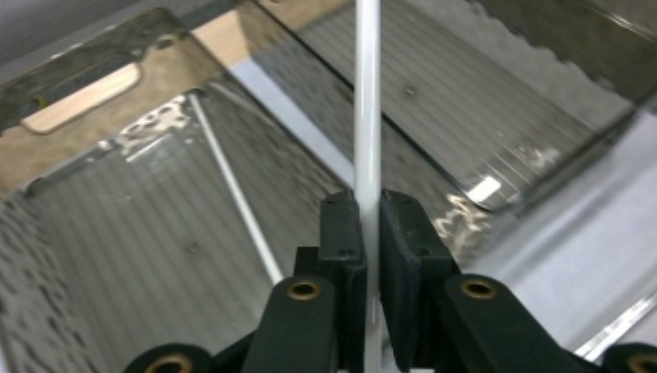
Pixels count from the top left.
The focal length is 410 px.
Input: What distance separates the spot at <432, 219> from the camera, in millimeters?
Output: 223 millimeters
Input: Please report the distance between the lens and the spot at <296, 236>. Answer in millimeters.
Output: 258 millimeters
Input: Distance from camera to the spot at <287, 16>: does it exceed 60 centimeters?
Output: no
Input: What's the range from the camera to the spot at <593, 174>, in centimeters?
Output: 26.7 centimeters
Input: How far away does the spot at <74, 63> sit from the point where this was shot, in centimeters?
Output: 26.9 centimeters
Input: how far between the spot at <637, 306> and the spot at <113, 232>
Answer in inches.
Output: 12.6 inches
